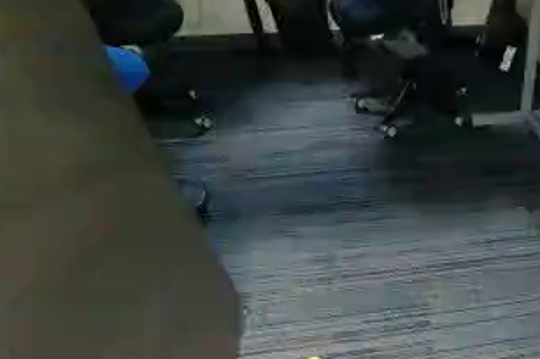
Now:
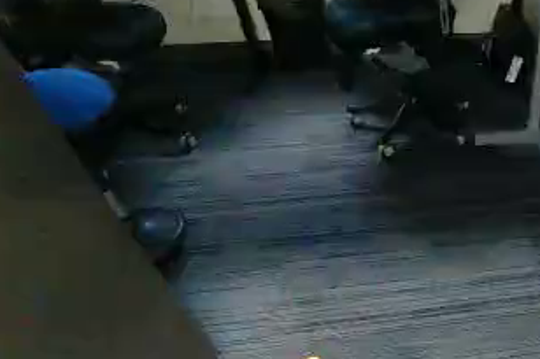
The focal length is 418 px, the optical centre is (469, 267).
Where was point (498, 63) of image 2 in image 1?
[492, 53]
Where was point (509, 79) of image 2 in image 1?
[503, 67]
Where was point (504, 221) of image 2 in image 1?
[499, 192]
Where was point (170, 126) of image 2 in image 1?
[186, 110]
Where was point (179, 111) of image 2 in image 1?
[193, 96]
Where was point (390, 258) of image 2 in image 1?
[395, 223]
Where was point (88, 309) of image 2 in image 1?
[149, 235]
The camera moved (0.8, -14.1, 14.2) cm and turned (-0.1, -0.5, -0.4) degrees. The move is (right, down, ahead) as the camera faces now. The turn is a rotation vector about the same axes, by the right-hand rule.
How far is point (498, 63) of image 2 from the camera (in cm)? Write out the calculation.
Same point in image 1: (492, 53)
Lens distortion: small
Without the rotation = (492, 53) rotated by (0.1, 0.5, 0.4) degrees = (497, 52)
Shift in y = 52 − 63 = -11 px
Pixels from centre = 52 − 267 = -215 px
Depth = (focal length × move down − pixels from centre × move ahead) ÷ shift = (418 × (-14.1) − (-215) × 14.2) ÷ (-11) = (-5893.8 − (-3053)) ÷ (-11) = -2840.8 ÷ (-11) = 258.3 cm
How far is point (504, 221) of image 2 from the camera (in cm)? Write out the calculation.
Same point in image 1: (499, 192)
Lens distortion: small
Without the rotation = (499, 192) rotated by (0.1, 0.5, 0.4) degrees = (503, 191)
Shift in y = 191 − 221 = -30 px
Pixels from centre = 191 − 267 = -76 px
Depth = (focal length × move down − pixels from centre × move ahead) ÷ shift = (418 × (-14.1) − (-76) × 14.2) ÷ (-30) = (-5893.8 − (-1079.2)) ÷ (-30) = -4814.6 ÷ (-30) = 160.5 cm
